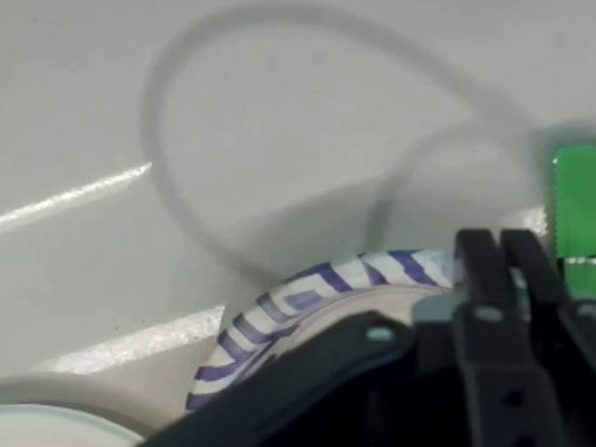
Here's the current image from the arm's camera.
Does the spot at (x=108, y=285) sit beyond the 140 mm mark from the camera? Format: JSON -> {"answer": true}
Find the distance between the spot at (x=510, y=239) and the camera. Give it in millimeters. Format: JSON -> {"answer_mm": 163}
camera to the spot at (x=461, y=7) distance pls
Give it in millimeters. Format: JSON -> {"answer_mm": 248}
